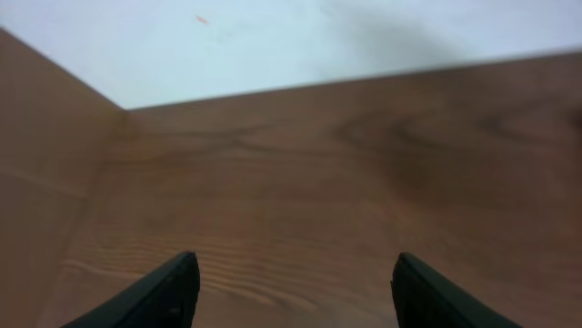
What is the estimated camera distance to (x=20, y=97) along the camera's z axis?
1.679 feet

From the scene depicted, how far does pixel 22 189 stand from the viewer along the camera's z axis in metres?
0.512

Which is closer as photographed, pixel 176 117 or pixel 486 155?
pixel 486 155

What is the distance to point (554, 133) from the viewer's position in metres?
0.353

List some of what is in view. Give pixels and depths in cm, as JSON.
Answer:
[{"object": "pale wall", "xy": [274, 46], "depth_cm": 45.0}]

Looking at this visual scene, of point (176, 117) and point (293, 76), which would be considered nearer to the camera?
point (293, 76)

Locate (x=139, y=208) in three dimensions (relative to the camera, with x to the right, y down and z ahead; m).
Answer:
(-0.286, 0.081, 0.548)

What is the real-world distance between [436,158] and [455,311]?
36.8 cm

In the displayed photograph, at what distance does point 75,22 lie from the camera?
18.24 inches

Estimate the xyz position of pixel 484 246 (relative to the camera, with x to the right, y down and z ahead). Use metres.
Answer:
(0.217, 0.093, 0.332)

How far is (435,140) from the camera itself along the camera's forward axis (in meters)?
0.402

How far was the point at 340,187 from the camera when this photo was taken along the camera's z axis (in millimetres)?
423

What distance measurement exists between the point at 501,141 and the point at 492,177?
0.050 metres

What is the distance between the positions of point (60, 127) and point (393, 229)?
2.068 ft

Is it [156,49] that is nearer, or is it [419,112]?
[419,112]

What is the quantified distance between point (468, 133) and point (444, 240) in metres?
0.148

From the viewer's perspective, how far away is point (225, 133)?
548 mm

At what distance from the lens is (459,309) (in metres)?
0.061
